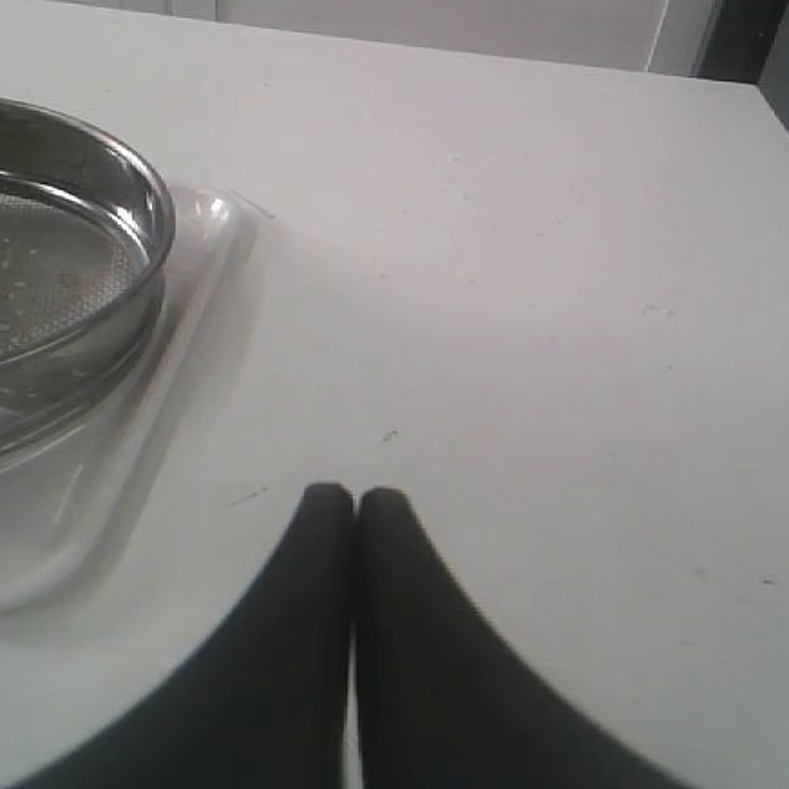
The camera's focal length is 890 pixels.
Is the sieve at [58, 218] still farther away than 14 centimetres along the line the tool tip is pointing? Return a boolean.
true
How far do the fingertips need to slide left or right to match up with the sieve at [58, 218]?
left: 13.8 centimetres
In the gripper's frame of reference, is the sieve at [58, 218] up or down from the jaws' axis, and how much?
down: 3.2 centimetres
